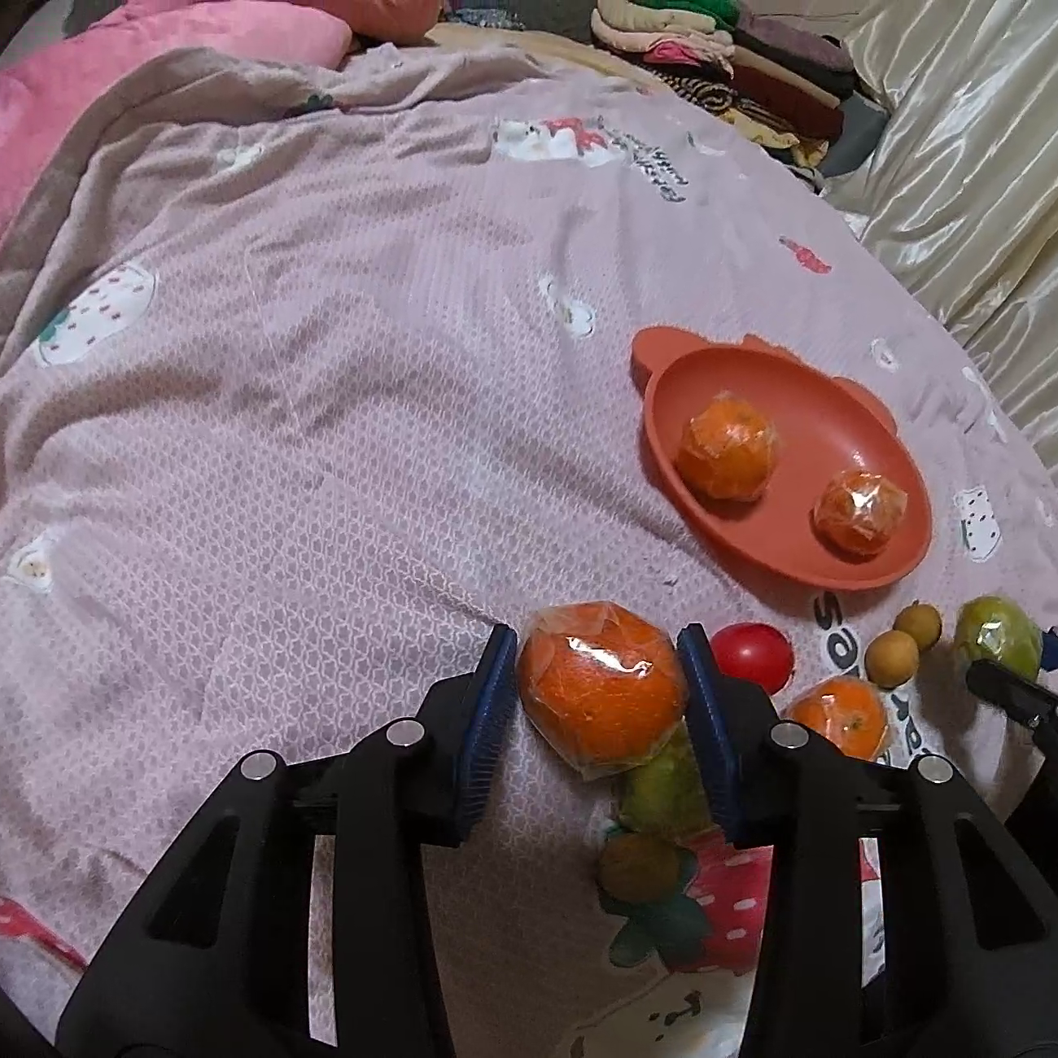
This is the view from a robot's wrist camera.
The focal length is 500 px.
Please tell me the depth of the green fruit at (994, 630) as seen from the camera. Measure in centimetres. 15.9 cm
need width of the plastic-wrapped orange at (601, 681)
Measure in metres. 0.035 m
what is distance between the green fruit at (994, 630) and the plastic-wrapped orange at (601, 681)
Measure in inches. 7.1 in
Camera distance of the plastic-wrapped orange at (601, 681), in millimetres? 100 mm
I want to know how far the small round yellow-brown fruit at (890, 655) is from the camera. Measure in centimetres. 18.6 cm
